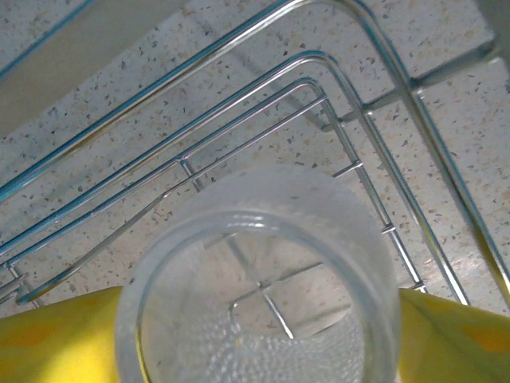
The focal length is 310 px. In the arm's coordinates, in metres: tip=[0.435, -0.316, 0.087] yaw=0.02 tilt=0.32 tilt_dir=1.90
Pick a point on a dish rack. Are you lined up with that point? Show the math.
Dish rack: pixel (408, 89)
Going straight down, the gripper lands at: (273, 234)
Error right in the image ≈ 0.061 m
Error up in the image ≈ 0.071 m
Image right, in the arm's axes = (cos(yaw), sin(yaw)) = (cos(0.02), sin(0.02)) = (1.000, 0.020)
Image up, in the arm's axes = (-sin(yaw), cos(yaw)) = (-0.020, 1.000)
Move = error right × image right + error up × image up = 0.061 × (1.000, 0.020) + 0.071 × (-0.020, 1.000) = (0.060, 0.072) m
Target = tip + move = (0.435, -0.316) + (0.060, 0.072) = (0.495, -0.244) m
Distance to move = √(0.060² + 0.072²) = 0.094 m
Lined up (within 0.02 m)? 0.094 ≥ 0.02, so no
